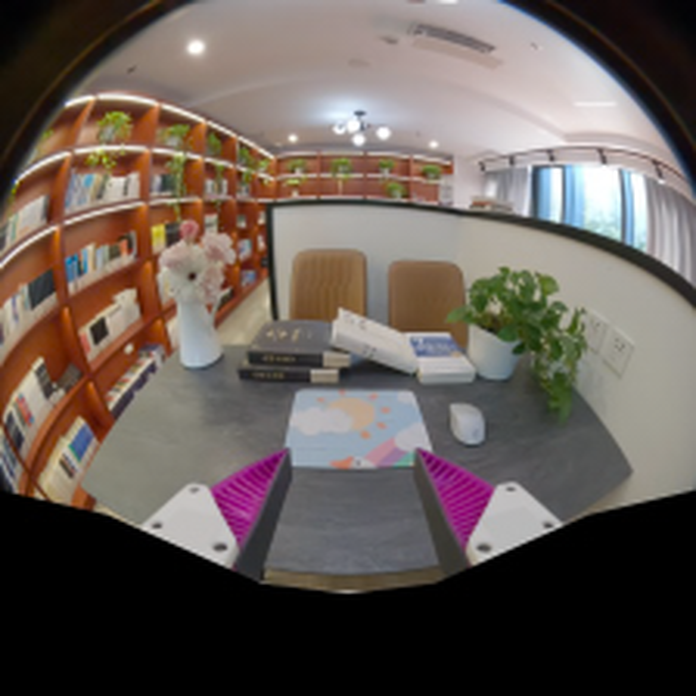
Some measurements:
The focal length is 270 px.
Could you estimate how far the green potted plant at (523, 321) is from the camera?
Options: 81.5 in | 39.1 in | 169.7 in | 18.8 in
18.8 in
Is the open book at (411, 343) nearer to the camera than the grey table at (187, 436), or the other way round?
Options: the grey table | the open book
the grey table
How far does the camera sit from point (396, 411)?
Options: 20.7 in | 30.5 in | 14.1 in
20.7 in
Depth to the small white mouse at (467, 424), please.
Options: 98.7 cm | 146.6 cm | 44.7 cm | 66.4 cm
44.7 cm
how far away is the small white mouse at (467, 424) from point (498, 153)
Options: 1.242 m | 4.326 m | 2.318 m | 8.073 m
4.326 m
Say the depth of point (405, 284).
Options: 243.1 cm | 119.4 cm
119.4 cm
